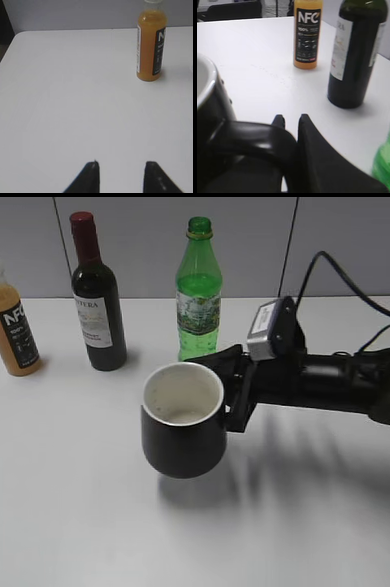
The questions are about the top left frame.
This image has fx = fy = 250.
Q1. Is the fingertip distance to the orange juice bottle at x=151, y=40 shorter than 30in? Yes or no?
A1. Yes

